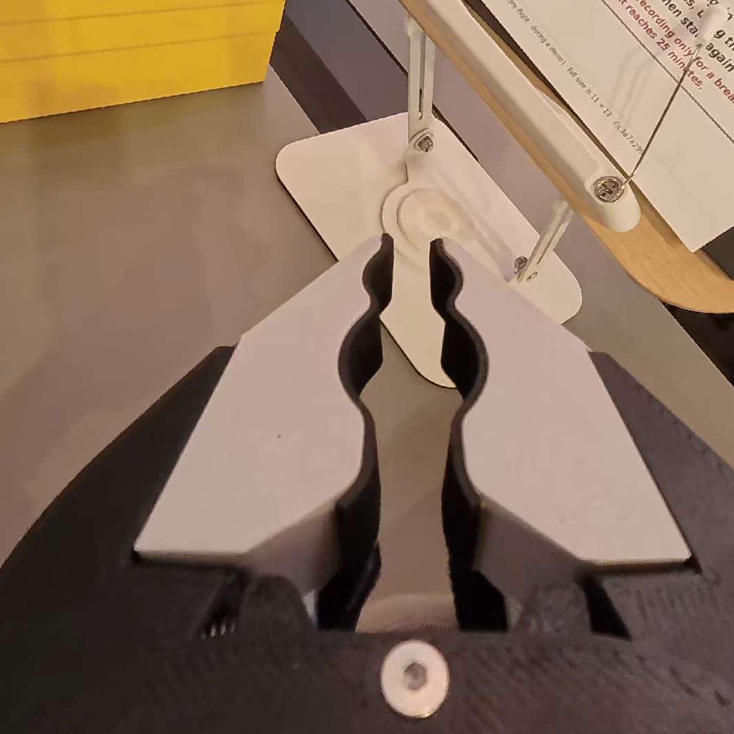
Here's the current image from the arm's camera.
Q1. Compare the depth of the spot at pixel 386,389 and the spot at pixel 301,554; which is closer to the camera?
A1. The spot at pixel 301,554.

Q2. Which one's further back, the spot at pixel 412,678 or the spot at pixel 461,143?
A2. The spot at pixel 461,143.

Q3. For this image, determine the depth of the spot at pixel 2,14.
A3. 29.5 centimetres.

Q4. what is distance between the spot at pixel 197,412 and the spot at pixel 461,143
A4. 43.7 centimetres.

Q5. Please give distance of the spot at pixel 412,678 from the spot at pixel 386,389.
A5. 29.9 centimetres.

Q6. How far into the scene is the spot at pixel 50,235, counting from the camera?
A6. 34.3 centimetres.

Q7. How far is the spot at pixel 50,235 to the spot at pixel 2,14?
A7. 12.1 centimetres.

